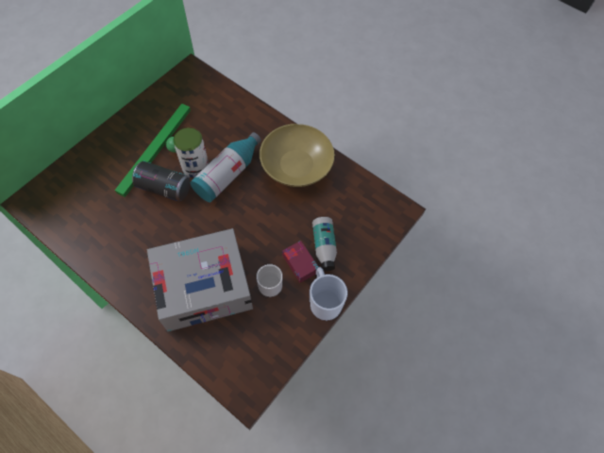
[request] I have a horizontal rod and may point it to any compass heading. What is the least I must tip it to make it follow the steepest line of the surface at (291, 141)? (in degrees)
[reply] ~31°
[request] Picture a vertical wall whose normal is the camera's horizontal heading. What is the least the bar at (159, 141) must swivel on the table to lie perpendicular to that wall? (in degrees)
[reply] ~24°
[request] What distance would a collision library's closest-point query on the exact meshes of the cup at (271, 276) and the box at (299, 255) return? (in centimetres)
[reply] ~3 cm
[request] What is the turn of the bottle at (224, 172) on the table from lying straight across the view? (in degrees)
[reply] ~52°
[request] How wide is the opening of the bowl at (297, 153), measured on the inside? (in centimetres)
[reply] ~18 cm
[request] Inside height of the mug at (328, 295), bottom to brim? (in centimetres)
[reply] ~8 cm
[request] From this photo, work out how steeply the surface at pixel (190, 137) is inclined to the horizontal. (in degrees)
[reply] ~0°
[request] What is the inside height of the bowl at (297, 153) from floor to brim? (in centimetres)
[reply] ~4 cm
